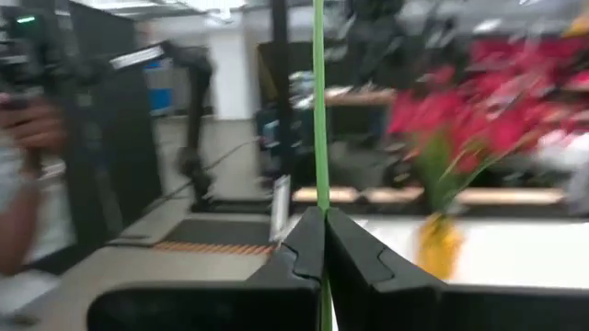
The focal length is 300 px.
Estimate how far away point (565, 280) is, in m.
0.50
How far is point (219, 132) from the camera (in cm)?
544.5
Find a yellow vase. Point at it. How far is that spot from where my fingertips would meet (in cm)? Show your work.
Where the fingertips would meet: at (324, 217), depth ~ 10.9 cm
Yellow vase: at (440, 239), depth ~ 50.1 cm
Ahead = object depth - fingertip depth = 50.1 - 10.9 = 39.2 cm
Right of the fingertips ~ 23.5 cm
Down from the fingertips ~ 10.5 cm
Total distance = sqrt(ahead**2 + right**2 + down**2) = sqrt(39.2**2 + 23.5**2 + 10.5**2) = 46.9 cm
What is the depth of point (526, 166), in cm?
204.2
